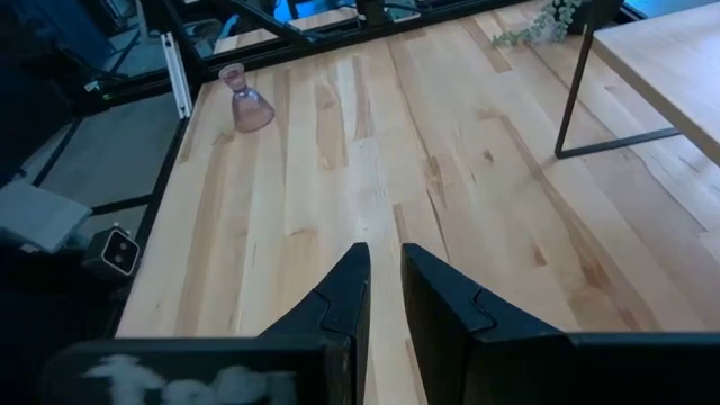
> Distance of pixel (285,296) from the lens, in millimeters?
378 mm.
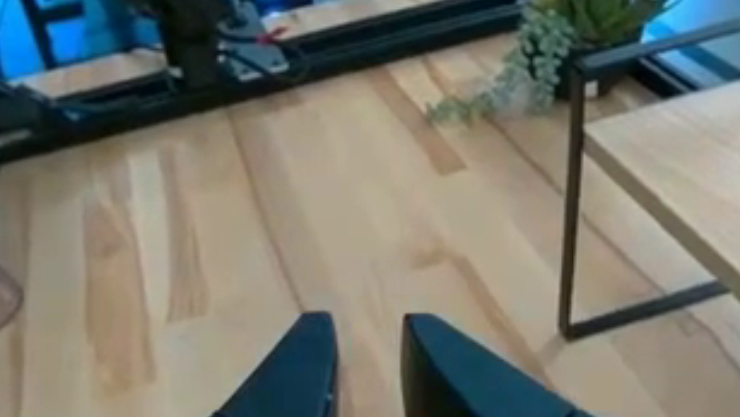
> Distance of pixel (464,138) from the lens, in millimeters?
666 mm.
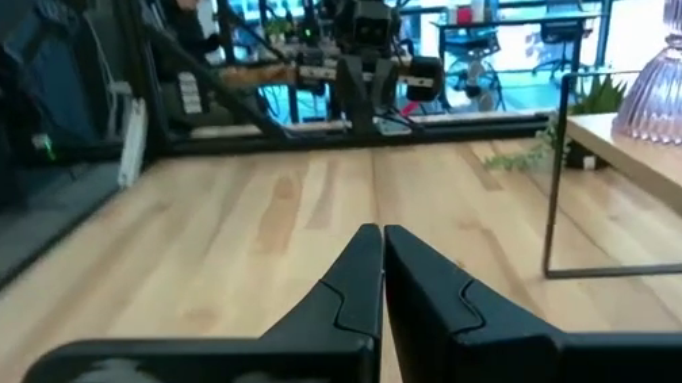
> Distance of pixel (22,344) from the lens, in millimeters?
365 mm.
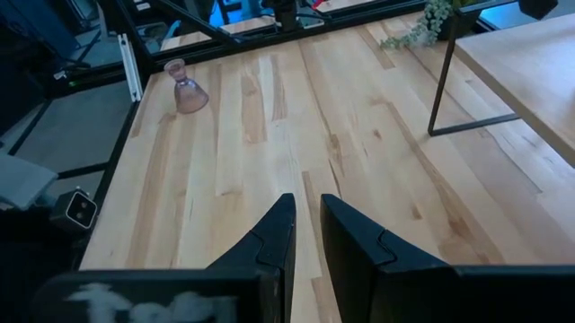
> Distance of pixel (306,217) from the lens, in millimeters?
379 mm.
